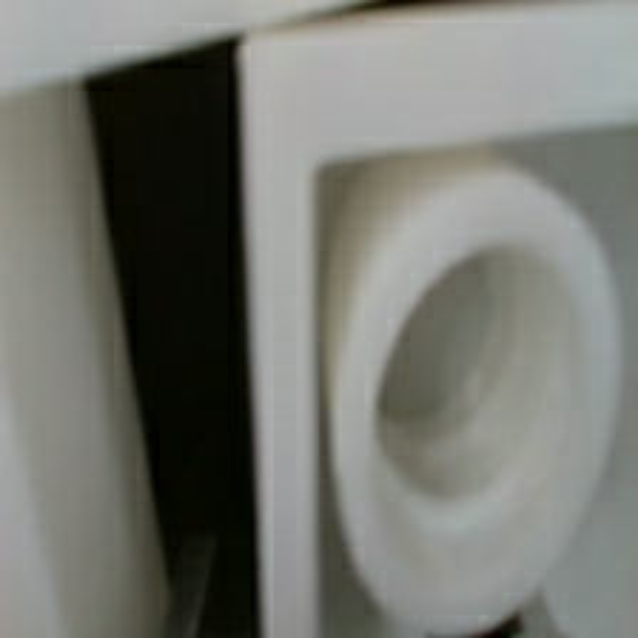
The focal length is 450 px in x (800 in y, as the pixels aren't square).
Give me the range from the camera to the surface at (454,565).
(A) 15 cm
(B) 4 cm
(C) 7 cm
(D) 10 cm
C

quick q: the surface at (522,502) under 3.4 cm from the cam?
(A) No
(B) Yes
A

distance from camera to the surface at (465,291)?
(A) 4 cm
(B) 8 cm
B

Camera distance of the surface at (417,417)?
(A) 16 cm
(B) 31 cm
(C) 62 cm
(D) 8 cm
D

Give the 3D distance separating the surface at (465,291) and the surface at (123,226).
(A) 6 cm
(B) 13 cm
A

